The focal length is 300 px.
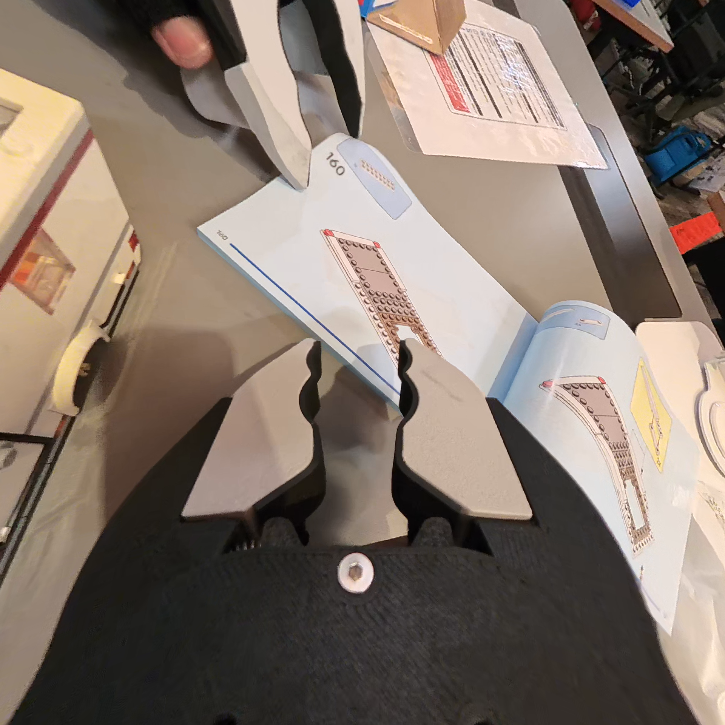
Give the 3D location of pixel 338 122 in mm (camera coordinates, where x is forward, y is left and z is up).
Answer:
(207, 17, 163)

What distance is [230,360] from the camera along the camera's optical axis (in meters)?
0.139

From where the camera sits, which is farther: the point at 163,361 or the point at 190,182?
the point at 190,182

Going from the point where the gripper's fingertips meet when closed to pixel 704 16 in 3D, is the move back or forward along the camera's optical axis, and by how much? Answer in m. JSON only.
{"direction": "forward", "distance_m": 2.088}

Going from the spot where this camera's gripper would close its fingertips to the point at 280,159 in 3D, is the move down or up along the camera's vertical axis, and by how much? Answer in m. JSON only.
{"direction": "up", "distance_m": 0.092}

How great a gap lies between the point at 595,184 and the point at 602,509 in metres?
0.356

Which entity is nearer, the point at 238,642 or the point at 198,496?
the point at 238,642

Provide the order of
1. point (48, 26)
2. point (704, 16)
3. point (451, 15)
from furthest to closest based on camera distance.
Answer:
point (704, 16)
point (451, 15)
point (48, 26)

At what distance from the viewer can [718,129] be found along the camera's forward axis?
3567 millimetres

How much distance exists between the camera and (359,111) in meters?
0.181

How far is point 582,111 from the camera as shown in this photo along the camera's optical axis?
374mm

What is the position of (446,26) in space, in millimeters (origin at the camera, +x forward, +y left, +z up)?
(282, -77, 311)

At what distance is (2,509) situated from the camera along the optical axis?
0.087 metres

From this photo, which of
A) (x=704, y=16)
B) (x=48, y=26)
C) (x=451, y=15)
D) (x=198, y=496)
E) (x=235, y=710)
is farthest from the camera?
(x=704, y=16)

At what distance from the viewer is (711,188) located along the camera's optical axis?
2665mm

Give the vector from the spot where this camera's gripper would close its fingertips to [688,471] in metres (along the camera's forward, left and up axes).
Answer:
(0.061, -0.222, -0.082)

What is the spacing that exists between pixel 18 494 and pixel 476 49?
477 millimetres

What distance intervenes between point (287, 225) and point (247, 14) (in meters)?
0.075

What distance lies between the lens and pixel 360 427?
0.153 m

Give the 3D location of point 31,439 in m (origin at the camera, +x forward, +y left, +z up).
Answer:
(0.091, 0.099, -0.023)

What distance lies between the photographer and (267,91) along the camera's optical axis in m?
0.127

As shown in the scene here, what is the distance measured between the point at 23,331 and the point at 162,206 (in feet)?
0.316

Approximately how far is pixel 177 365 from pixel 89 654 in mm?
102

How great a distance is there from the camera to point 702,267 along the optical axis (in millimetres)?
1234

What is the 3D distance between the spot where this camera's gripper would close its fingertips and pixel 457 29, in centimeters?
32.9

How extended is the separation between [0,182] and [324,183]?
0.485ft

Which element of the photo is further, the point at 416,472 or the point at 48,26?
the point at 48,26
